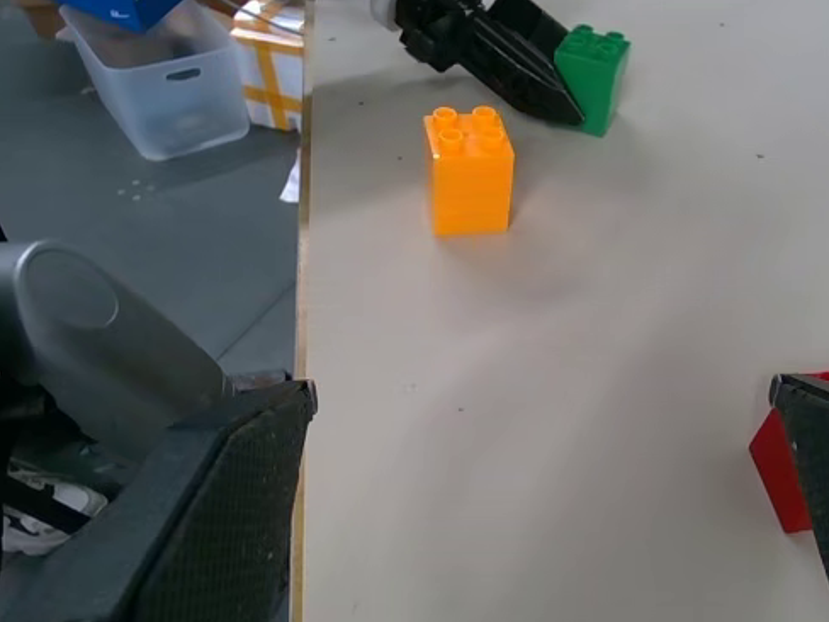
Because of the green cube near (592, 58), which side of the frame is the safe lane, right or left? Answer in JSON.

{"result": "left"}

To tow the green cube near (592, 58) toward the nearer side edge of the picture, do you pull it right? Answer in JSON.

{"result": "yes"}

